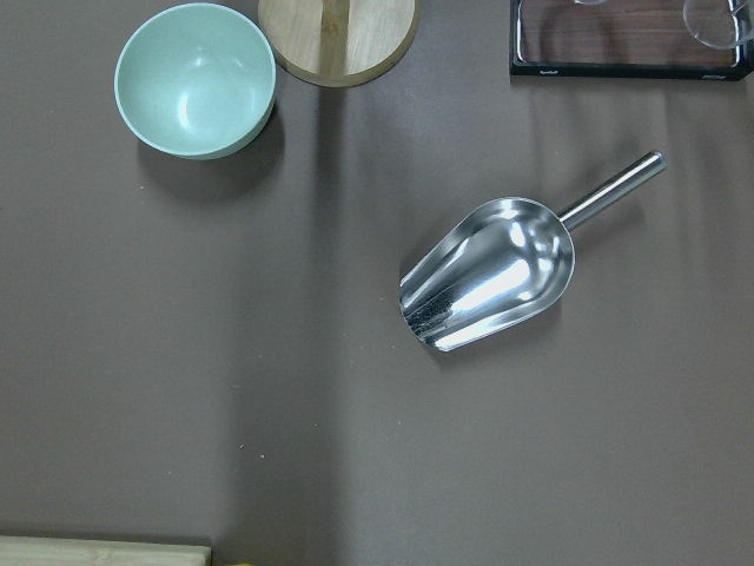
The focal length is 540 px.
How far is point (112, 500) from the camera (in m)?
0.455
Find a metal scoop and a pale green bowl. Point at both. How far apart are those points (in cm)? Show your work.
Metal scoop: at (501, 265), depth: about 44.8 cm
Pale green bowl: at (194, 71), depth: about 49.5 cm
Difference in the image plane: about 32.1 cm
Depth difference = 49.5 - 44.8 = 4.7 cm
Distance = sqrt(difference in the image plane^2 + depth difference^2) = sqrt(32.1^2 + 4.7^2) = 32.4 cm
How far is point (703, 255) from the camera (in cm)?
46.9
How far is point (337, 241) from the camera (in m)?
0.482
